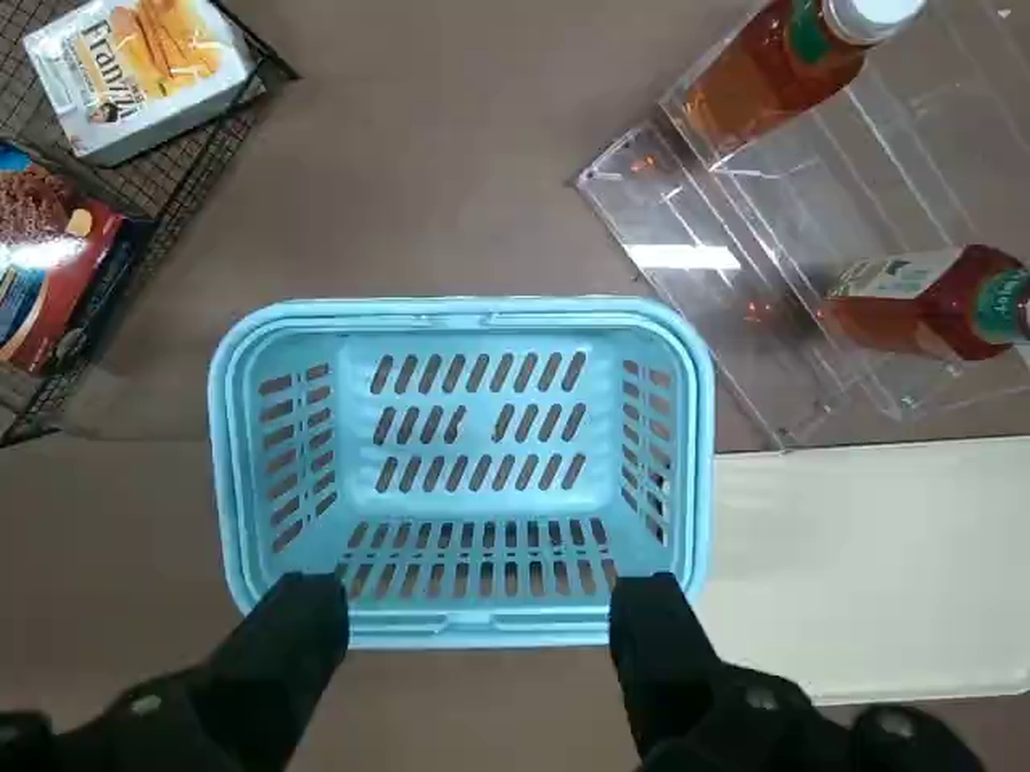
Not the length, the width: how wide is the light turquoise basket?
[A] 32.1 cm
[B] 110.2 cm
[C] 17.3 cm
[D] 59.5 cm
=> A
